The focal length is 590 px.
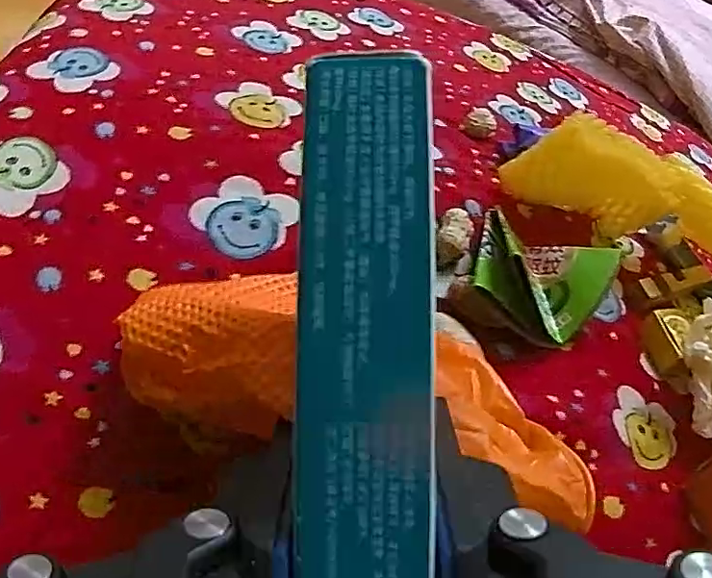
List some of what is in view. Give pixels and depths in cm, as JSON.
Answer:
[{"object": "long teal carton", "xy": [366, 337], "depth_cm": 8.5}, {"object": "red smiley-flower tablecloth", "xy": [14, 240], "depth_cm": 16.7}]

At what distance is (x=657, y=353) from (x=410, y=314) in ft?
0.654

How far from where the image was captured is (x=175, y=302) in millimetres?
139

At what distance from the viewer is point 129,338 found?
13.6 cm

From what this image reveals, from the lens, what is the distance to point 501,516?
80 mm

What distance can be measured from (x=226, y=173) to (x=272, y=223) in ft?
0.096

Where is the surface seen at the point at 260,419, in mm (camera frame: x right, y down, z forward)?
(-21, 29, 128)

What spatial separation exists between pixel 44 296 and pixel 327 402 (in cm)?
11.8

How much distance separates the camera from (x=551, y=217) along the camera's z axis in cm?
28.2

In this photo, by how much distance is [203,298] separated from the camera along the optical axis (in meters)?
0.139

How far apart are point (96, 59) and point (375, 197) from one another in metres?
0.215

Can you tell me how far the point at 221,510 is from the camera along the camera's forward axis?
8.3 centimetres

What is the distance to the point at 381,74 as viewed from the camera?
0.300 feet

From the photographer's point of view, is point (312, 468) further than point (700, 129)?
No

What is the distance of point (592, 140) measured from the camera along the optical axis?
0.774ft

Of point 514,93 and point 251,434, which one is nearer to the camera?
point 251,434

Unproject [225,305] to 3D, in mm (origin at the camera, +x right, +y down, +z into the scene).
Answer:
(-30, 4, 136)

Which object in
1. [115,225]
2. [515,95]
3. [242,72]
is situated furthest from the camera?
[515,95]
